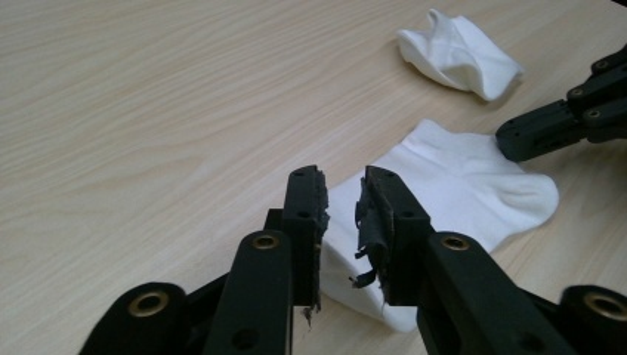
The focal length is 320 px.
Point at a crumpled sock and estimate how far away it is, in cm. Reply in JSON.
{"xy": [459, 52], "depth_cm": 24.4}
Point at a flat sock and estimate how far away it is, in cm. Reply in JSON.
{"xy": [450, 193], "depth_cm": 19.1}
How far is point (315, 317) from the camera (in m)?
0.15
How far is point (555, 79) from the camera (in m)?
0.28
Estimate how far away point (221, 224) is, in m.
0.17
